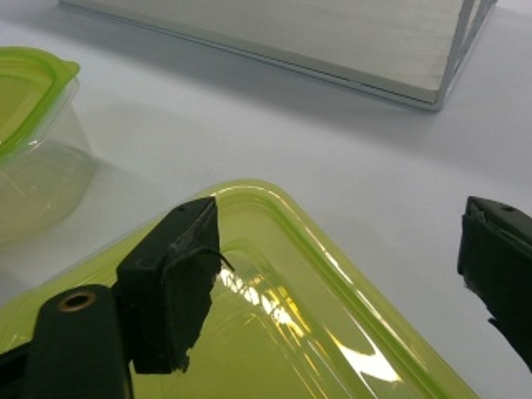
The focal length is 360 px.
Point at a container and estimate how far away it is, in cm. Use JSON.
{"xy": [22, 140], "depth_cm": 15.0}
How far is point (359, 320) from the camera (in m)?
0.160
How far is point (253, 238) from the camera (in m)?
0.187
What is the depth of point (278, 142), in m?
0.227
